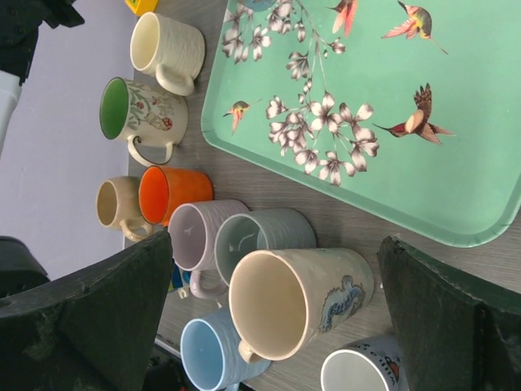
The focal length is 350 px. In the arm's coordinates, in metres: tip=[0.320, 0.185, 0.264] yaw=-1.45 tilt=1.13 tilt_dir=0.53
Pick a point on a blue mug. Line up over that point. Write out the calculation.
Blue mug: pixel (203, 358)
Spot straight below the gripper: (440, 237)
Offset right in the image: about -0.299 m
Offset up in the image: about -0.161 m
Image right, in the arm's axes = (cos(yaw), sin(yaw)) = (cos(-1.45), sin(-1.45)) = (0.121, -0.993)
Image up, in the arm's axes = (-sin(yaw), cos(yaw)) = (0.993, 0.121)
Move = offset right * image right + offset up * image up = -0.299 * (0.121, -0.993) + (-0.161) * (0.993, 0.121) = (-0.196, 0.277) m
New position = tip + move = (0.320, 0.185) + (-0.196, 0.277) = (0.124, 0.462) m
Length of the move = sqrt((-0.196)^2 + 0.277^2) = 0.339 m
Lined up before moving (within 0.02 m)? 0.339 >= 0.02, so no
